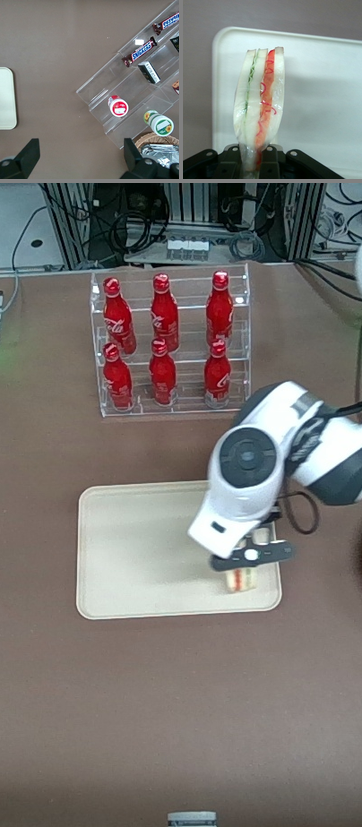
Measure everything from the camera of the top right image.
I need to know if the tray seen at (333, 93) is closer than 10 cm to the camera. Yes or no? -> no
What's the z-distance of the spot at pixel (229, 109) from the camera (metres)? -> Depth: 0.269 m.
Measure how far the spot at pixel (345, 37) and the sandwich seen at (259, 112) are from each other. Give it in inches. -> ~7.8 in
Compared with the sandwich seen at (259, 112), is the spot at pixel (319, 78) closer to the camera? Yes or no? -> no
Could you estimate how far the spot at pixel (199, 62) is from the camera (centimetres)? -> 24.9 cm.
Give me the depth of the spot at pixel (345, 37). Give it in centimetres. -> About 23.7 cm from the camera.
